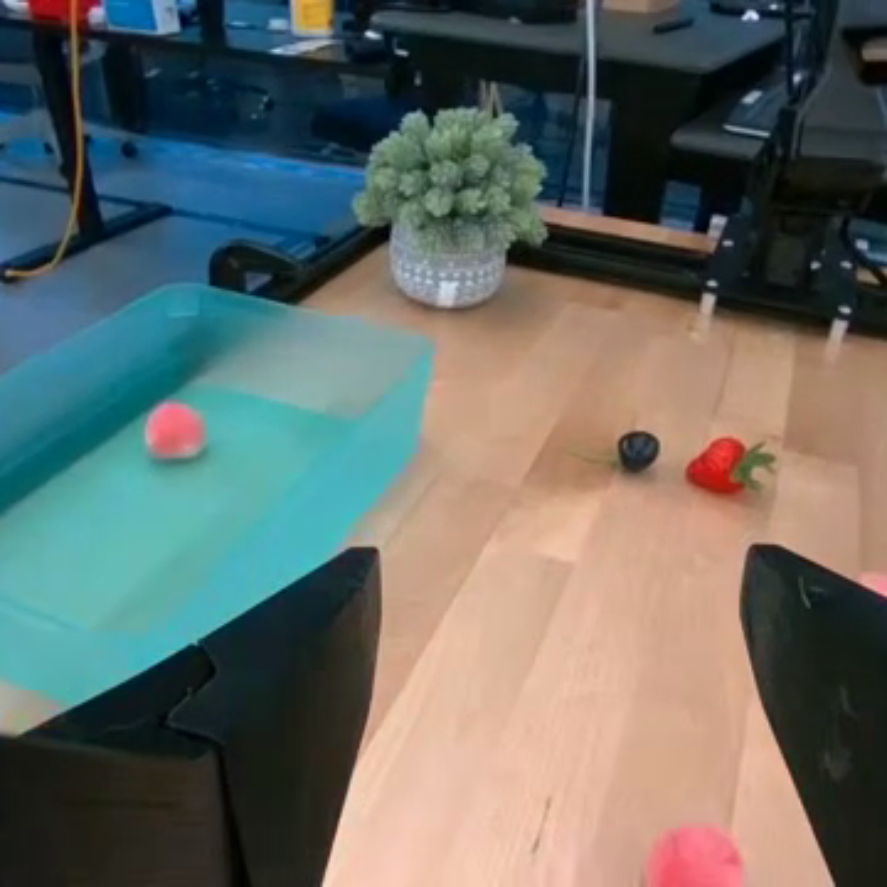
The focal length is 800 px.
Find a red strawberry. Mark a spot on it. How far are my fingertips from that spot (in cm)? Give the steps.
Where the fingertips would meet: at (563, 591), depth: about 11.0 cm
Red strawberry: at (720, 469), depth: about 46.2 cm
Forward = object depth - fingertip depth = 46.2 - 11.0 = 35.2 cm
Right of the fingertips: about 12.4 cm
Down from the fingertips: about -0.9 cm
Total distance = sqrt(forward^2 + right^2 + down^2) = sqrt(35.2^2 + 12.4^2 + (-0.9)^2) = 37.3 cm
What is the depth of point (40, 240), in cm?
319.6
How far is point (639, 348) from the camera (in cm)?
61.6
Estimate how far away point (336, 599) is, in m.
0.089
